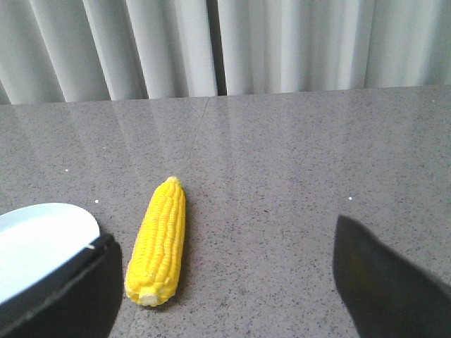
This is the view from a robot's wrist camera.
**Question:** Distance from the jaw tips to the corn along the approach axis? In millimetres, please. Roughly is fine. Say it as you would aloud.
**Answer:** One hundred seventy millimetres

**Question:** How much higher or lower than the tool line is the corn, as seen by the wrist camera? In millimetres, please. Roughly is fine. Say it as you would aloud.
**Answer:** One hundred thirty millimetres down

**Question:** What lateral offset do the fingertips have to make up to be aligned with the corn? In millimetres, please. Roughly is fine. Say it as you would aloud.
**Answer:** Sixty-six millimetres to the left

